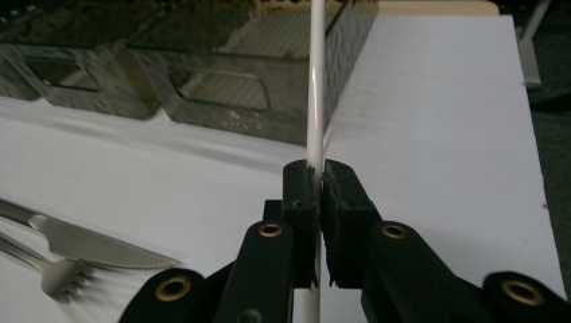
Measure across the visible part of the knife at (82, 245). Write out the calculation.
Real size ≈ 1.9 cm
Opposite edges: (78, 259), (88, 231)
Size in the image = √((88 − 78)² + (259 − 231)²) = 30 px
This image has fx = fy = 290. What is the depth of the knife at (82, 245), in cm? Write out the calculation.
Distance = focal length × real size / size in the image = 290 × 1.9 / 30 = 18.4 cm
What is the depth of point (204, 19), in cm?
30.8
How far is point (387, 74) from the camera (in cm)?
27.7
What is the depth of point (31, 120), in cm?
31.7
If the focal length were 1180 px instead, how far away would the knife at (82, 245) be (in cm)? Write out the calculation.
Distance = focal length × real size / size in the image = 1180 × 1.9 / 30 = 74.7 cm
